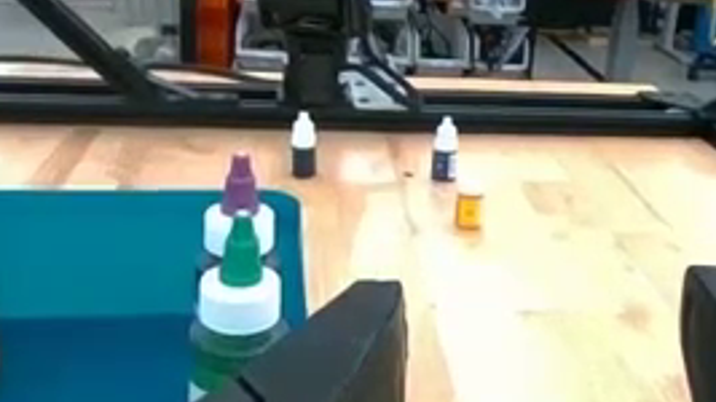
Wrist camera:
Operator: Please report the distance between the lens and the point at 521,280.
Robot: The camera sees the point at 521,280 at a depth of 52.2 cm.
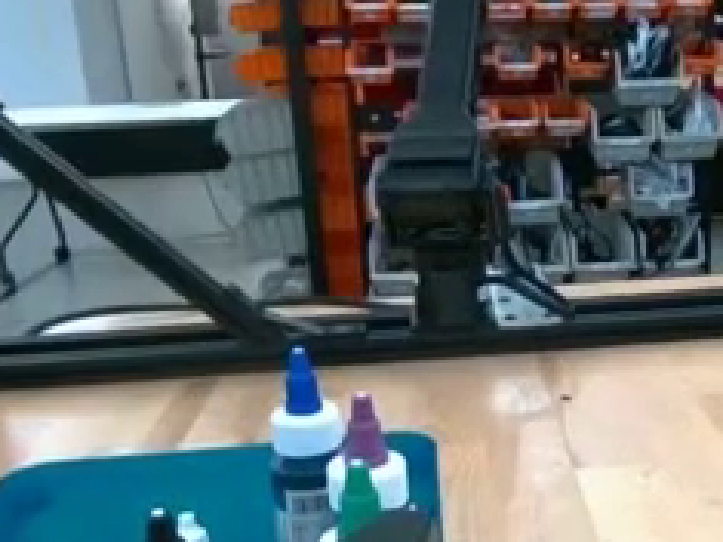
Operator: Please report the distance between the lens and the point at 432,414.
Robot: The camera sees the point at 432,414 at a depth of 65.2 cm.
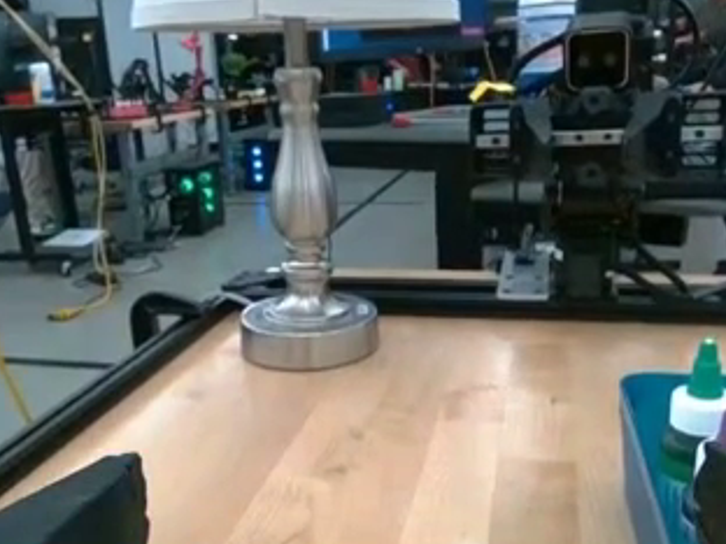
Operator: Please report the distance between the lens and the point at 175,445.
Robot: The camera sees the point at 175,445 at a depth of 51.7 cm.
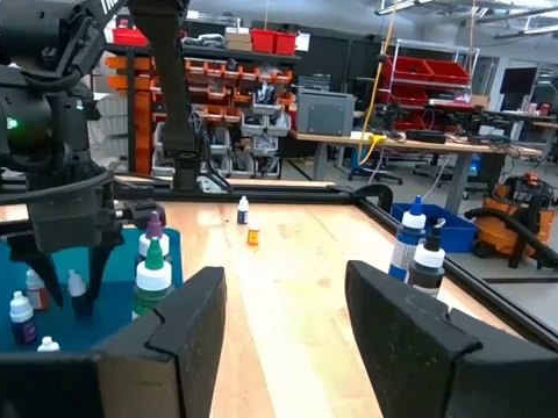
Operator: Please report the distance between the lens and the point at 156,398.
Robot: The camera sees the point at 156,398 at a depth of 4.9 cm.
